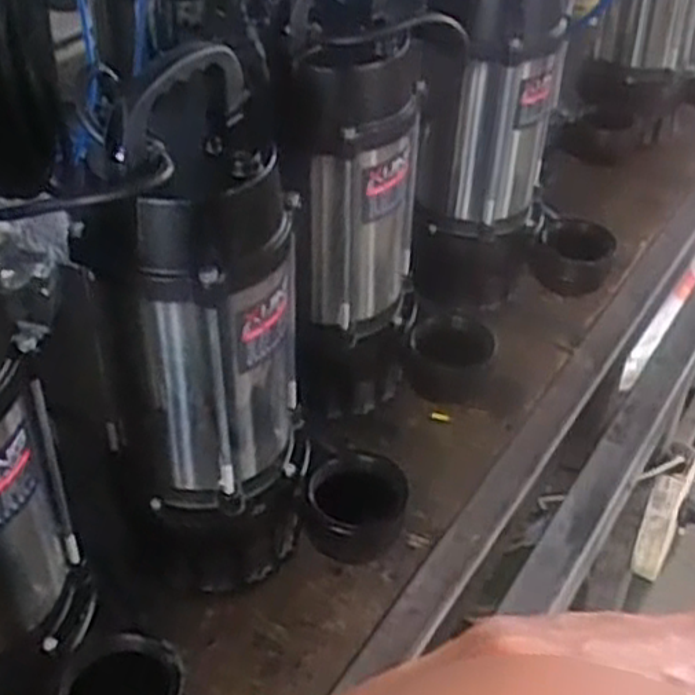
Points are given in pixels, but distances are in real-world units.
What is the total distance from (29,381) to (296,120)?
276 millimetres

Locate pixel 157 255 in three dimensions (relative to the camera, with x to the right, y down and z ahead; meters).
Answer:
(-0.107, -0.052, 0.537)

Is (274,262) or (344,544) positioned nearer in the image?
(274,262)

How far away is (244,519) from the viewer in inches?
26.43

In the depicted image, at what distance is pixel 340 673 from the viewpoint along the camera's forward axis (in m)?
0.68

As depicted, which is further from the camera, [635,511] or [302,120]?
[635,511]

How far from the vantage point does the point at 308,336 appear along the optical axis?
0.81 metres

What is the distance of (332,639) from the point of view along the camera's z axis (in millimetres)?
701

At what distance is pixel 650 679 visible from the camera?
0.26 metres

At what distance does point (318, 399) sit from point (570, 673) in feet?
1.96

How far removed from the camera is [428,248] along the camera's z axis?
0.93 meters

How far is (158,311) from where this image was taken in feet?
1.87

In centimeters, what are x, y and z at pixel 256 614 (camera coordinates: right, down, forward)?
(-6.8, 19.8, 72.1)

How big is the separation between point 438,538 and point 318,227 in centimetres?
26.6

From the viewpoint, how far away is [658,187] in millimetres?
1275

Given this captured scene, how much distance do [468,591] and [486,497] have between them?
0.253ft

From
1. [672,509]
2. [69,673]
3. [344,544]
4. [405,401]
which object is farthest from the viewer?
[672,509]

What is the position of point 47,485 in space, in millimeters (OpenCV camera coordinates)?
(-176, 81, 563)

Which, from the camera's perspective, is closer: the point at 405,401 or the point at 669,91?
the point at 405,401

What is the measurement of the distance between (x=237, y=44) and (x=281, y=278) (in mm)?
160

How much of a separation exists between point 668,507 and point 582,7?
0.62m

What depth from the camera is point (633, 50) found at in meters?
1.40

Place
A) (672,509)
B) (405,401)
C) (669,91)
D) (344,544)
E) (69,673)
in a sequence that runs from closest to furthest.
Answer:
(69,673) < (344,544) < (405,401) < (672,509) < (669,91)
